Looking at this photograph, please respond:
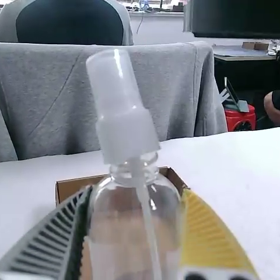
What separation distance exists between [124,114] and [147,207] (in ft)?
0.127

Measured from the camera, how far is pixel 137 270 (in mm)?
109

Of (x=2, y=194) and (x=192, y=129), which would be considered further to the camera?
(x=192, y=129)

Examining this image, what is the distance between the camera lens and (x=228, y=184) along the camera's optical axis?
44.1 cm

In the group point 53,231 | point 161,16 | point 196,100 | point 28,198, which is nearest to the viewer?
point 53,231

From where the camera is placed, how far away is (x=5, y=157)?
510 millimetres

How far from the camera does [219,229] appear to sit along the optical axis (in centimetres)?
9.2

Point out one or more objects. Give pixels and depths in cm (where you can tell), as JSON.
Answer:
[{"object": "grey cloth", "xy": [52, 98], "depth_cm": 49.7}, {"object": "clear bottle", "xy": [128, 234]}]

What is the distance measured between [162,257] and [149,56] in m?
0.460

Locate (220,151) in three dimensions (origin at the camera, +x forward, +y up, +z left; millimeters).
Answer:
(538, -23, -160)

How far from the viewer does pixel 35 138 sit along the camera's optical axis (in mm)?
522

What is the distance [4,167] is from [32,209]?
14.8 cm

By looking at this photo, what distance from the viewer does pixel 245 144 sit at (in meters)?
0.560

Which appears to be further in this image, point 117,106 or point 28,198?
point 28,198

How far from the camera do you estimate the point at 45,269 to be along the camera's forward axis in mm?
78

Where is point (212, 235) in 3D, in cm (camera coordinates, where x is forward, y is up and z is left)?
(9.1, -3.2, -2.4)

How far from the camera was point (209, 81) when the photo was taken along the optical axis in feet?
1.935

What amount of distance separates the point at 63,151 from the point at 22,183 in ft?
0.465
